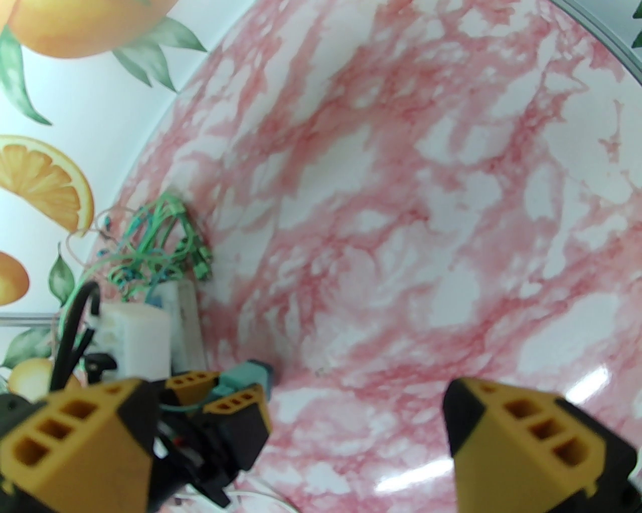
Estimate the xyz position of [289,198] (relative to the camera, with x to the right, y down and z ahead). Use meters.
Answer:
(-0.010, -0.039, 0.291)

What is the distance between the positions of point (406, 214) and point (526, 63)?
6.14 inches

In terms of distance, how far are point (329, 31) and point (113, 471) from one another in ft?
1.149

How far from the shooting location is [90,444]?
53 millimetres

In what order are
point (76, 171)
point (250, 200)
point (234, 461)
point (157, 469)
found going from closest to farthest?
point (157, 469) → point (234, 461) → point (250, 200) → point (76, 171)

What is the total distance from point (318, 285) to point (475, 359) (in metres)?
0.137

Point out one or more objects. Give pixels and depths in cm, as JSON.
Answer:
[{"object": "held plug", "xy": [249, 374], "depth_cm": 25.0}]

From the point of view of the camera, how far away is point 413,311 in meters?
0.221

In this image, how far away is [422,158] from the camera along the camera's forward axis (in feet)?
0.730

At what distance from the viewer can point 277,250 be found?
29.6 centimetres

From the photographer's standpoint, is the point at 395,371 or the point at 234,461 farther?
the point at 395,371

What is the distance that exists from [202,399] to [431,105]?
0.282 meters

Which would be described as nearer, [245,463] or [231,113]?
[245,463]

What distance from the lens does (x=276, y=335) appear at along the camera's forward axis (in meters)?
0.291

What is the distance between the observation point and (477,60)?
19.4cm

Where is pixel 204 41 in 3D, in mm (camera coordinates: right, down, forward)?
(-137, -289, 397)

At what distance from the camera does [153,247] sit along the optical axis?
1.393 feet

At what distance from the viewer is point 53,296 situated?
69.4 cm
